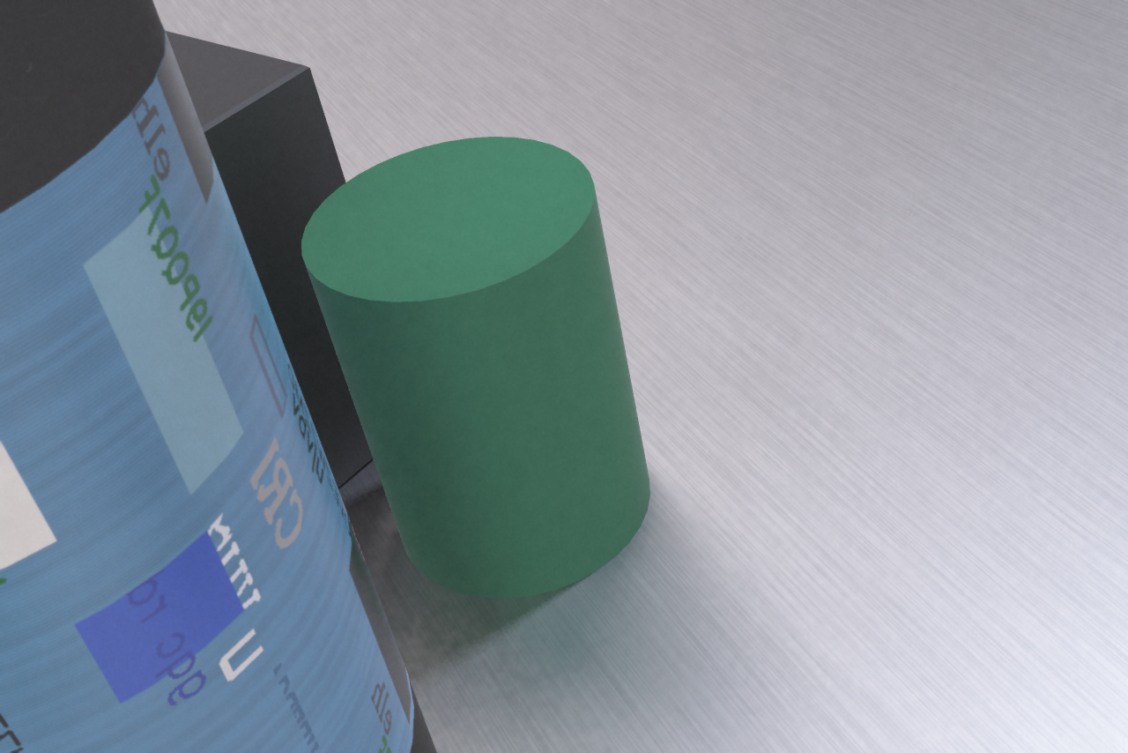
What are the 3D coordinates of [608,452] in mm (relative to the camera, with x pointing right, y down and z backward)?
(9, 15, -274)

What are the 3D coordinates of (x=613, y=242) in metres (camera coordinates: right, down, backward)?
(0.014, -0.036, -0.380)

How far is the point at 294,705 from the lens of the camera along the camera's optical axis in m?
0.175

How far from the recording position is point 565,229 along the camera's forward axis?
248mm

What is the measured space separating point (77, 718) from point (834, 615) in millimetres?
154

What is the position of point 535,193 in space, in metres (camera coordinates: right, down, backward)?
(-0.005, -0.034, -0.259)

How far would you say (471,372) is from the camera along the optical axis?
9.74 inches

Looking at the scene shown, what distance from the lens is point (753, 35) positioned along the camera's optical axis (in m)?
0.463

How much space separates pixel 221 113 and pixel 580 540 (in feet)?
0.356

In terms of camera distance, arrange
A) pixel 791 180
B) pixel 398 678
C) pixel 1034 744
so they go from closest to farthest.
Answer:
pixel 398 678
pixel 1034 744
pixel 791 180

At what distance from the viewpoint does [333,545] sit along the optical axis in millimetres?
183

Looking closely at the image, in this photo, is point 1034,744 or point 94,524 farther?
point 1034,744

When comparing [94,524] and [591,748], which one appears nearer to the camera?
[94,524]

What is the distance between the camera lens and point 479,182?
266 mm

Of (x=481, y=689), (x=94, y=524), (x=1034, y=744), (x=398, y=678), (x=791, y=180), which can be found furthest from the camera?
(x=791, y=180)

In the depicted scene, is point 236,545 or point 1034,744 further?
point 1034,744

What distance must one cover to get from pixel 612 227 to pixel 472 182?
12.4cm

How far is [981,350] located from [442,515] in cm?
13.2

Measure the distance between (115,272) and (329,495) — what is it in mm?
56

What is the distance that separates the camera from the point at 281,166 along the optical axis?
0.915 feet

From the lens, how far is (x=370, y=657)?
194 mm

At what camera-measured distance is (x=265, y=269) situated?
284 millimetres
